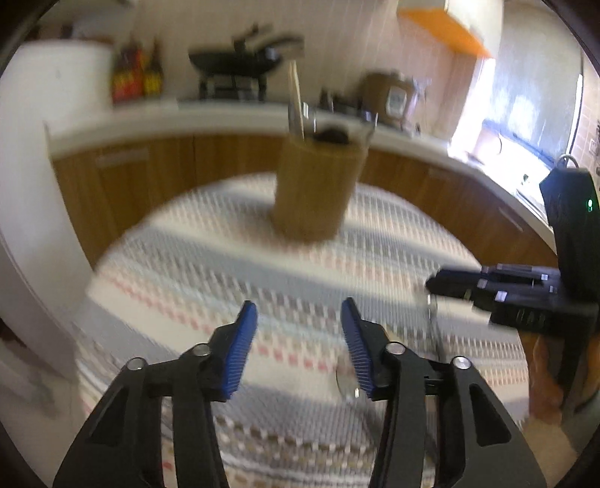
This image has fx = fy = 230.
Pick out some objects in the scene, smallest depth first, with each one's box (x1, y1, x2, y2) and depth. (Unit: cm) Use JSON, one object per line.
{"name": "wooden utensil holder", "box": [272, 136, 368, 242], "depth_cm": 22.8}
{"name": "black wok", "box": [189, 49, 282, 78], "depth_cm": 47.0}
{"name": "gas stove", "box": [198, 75, 266, 101], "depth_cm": 57.5}
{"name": "brown rice cooker", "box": [361, 71, 421, 127], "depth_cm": 78.4}

